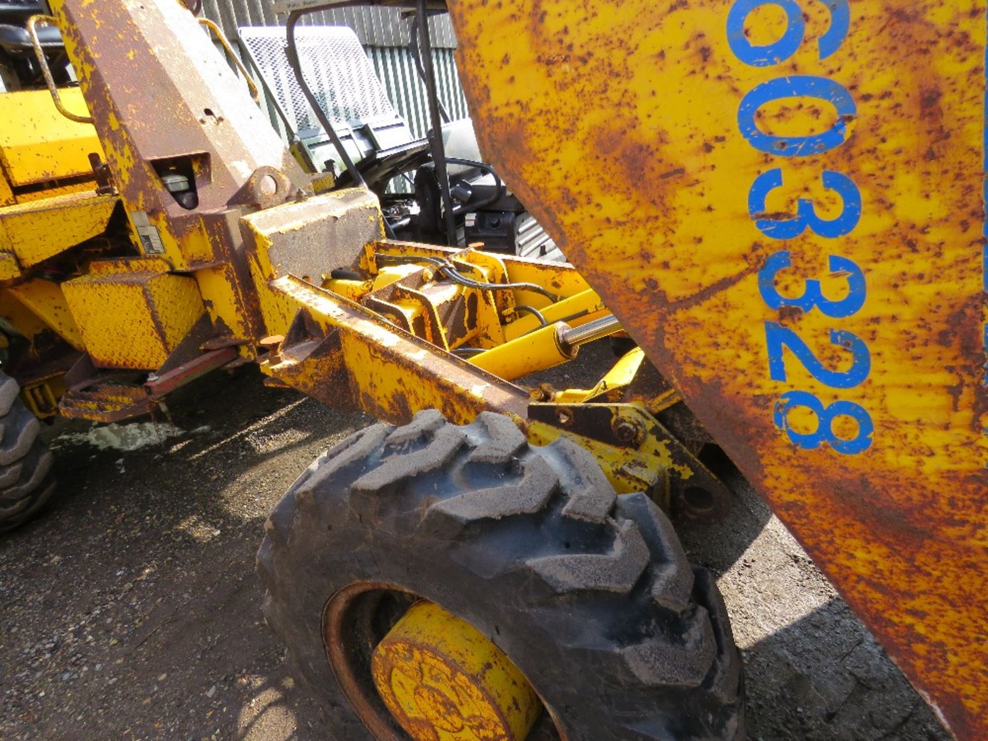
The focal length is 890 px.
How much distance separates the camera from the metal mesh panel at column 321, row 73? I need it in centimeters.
426.8

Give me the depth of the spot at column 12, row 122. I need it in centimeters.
297.9

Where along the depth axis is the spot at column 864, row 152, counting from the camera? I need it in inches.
48.8

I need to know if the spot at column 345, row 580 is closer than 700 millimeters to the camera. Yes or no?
no

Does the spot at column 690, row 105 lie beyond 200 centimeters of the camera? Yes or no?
no

